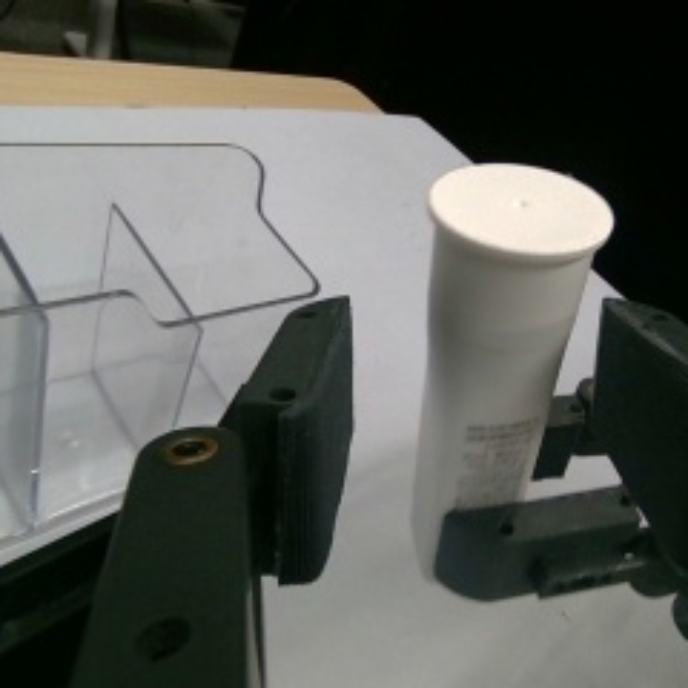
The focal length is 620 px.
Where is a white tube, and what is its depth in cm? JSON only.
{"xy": [523, 222], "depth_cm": 9.5}
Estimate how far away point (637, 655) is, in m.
0.267
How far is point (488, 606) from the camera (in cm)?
25.1
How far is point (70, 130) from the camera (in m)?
0.344
